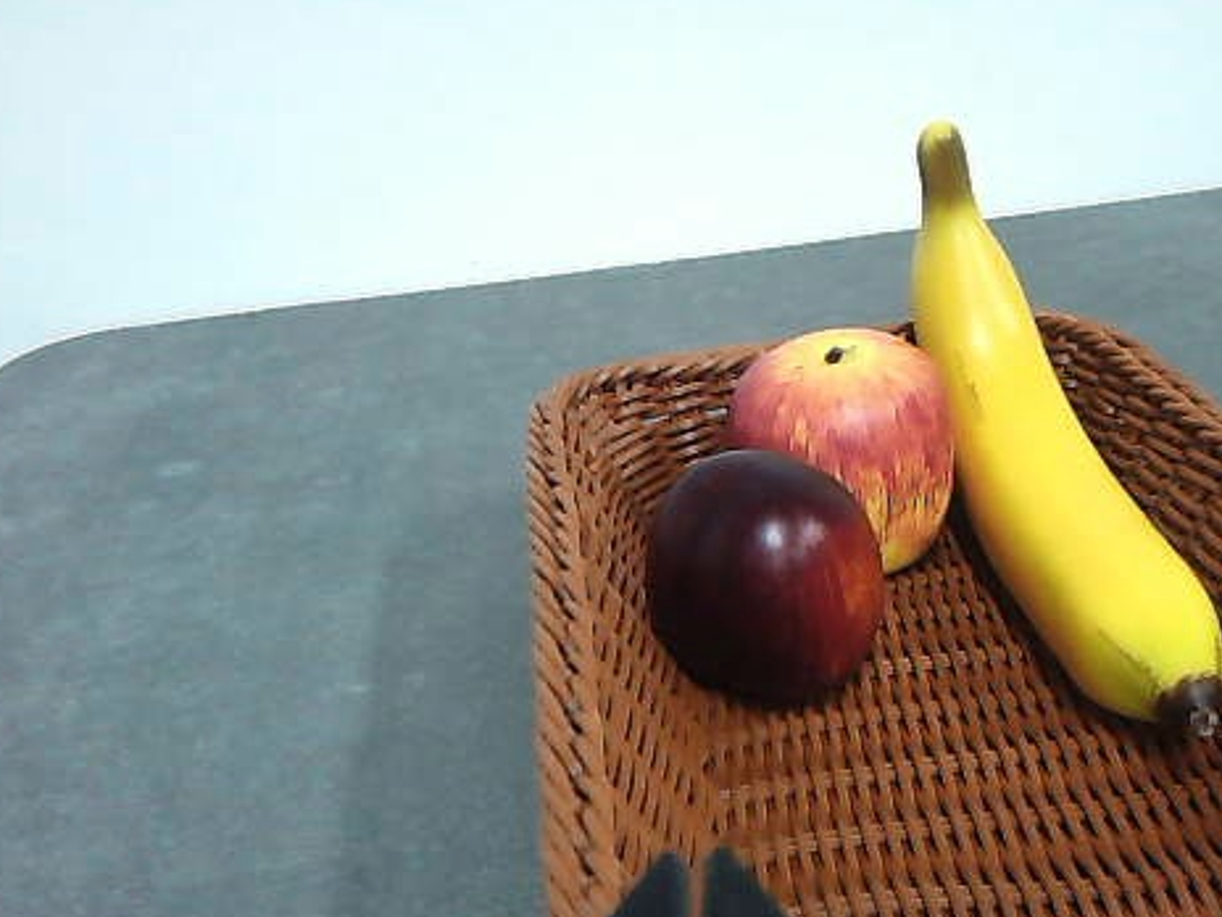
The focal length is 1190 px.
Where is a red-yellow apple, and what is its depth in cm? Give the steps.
Location: (849, 428)
Endpoints: (770, 348), (950, 499)
Apparent span = √((950 - 770)² + (499 - 348)²) = 235 px
True span ≈ 7.0 cm
Depth = focal length × true span / apparent span = 1190 × 7.0 / 235 = 35.4 cm
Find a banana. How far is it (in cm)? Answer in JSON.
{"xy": [1046, 470], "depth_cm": 33.7}
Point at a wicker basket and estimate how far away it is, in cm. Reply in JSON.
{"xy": [625, 757], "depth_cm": 24.7}
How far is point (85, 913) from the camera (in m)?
0.292
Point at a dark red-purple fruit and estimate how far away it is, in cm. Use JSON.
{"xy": [765, 570], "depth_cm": 29.6}
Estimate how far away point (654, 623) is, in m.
0.324
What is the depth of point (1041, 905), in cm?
26.1
